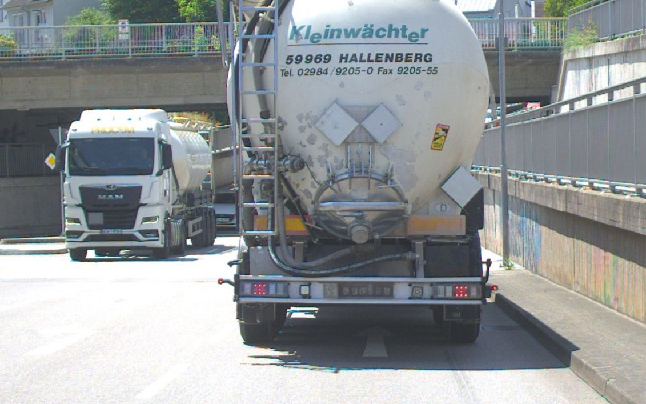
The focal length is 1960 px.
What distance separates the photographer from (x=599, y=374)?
16447 millimetres

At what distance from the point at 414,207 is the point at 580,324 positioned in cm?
465

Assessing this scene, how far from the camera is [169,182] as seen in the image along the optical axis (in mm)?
49982

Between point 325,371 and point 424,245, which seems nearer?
point 325,371

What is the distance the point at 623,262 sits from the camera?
79.5 ft

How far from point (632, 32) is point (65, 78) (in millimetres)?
27478

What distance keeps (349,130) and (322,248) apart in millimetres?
3035

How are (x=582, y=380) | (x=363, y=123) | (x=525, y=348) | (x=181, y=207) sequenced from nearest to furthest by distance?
(x=582, y=380) → (x=363, y=123) → (x=525, y=348) → (x=181, y=207)

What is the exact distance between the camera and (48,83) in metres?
73.6

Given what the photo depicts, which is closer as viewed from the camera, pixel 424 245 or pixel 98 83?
pixel 424 245

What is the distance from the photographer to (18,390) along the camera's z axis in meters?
15.6

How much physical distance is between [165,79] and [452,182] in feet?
185

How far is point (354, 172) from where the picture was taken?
17.9m

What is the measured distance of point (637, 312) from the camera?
22772mm

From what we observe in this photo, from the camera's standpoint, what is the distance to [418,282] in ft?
58.3

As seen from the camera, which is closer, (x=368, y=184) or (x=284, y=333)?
(x=368, y=184)

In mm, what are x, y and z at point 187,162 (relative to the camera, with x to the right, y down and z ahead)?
(-3467, -1003, 50280)

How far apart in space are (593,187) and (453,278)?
10.5 m

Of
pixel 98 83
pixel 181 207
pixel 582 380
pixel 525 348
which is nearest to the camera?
pixel 582 380

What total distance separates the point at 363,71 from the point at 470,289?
2.20 metres

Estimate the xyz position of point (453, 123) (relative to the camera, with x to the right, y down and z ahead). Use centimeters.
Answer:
(121, -72, 1806)

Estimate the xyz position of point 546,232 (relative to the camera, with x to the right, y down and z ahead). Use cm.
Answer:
(421, 58, 3672)

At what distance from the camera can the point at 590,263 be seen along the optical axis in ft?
92.4
